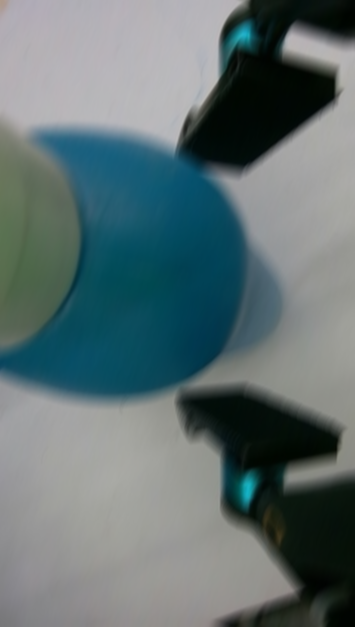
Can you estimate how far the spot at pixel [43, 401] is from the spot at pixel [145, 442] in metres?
0.094

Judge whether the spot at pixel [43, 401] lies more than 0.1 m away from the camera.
yep

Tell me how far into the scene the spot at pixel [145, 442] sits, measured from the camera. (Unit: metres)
0.229

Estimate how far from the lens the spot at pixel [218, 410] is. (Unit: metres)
0.087

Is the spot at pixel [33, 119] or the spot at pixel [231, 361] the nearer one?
spot at pixel [231, 361]

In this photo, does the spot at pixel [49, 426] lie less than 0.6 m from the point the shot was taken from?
yep

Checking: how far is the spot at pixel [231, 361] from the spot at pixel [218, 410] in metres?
0.124

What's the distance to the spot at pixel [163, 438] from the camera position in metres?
0.224

